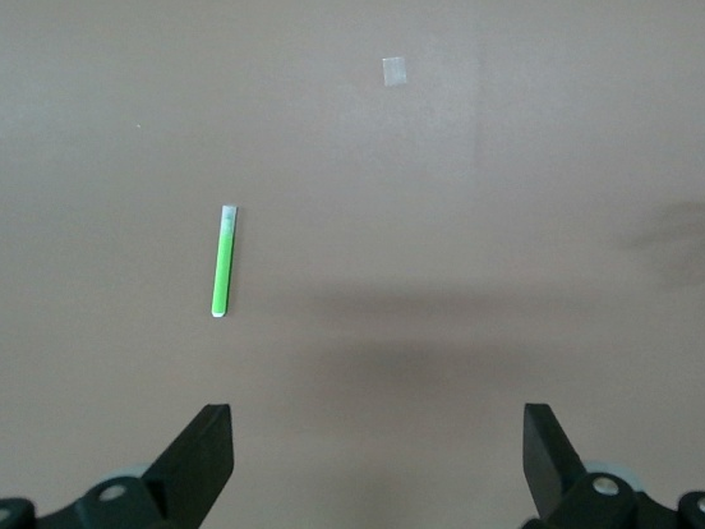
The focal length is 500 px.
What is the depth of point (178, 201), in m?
0.575
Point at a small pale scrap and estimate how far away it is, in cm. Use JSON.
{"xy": [394, 65], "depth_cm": 54.4}
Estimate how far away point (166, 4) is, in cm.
55.2
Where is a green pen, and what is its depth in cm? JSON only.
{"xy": [229, 210], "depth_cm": 56.9}
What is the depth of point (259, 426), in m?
0.599
